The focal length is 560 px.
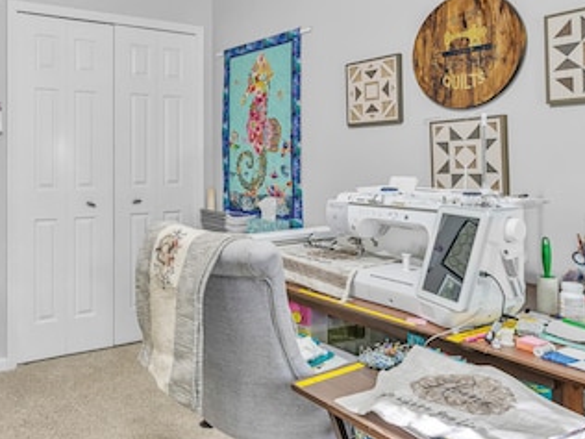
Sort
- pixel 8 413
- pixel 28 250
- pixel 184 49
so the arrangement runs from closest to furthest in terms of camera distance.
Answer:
pixel 8 413
pixel 28 250
pixel 184 49

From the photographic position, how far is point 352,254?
90.0 inches

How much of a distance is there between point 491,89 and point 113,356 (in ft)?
8.39

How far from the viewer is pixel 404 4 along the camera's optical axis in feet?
8.66

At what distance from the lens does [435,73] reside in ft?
8.38

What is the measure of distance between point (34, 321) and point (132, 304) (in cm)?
66

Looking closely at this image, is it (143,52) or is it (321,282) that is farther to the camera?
(143,52)

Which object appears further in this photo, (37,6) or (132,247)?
(132,247)

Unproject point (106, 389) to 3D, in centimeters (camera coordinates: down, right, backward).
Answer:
(90, -99, -295)

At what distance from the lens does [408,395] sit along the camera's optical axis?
1.34 m

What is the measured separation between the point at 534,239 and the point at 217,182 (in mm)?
2150

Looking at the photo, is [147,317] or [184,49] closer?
[147,317]

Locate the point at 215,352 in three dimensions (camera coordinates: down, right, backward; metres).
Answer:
(0.37, -0.22, -1.60)

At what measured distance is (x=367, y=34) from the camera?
2.82 m

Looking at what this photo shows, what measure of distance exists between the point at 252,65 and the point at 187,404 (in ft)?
8.13

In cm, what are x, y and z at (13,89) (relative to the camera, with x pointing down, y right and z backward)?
(-75, -163, -297)

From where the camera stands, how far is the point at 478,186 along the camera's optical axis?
96.9 inches

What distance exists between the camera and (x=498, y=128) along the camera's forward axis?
2.37 metres

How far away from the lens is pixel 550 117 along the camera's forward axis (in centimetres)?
225

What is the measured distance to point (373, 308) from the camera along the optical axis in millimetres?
1894

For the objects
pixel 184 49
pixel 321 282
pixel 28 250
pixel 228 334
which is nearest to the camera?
pixel 228 334

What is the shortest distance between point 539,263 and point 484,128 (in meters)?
0.54

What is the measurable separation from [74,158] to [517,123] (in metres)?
2.39
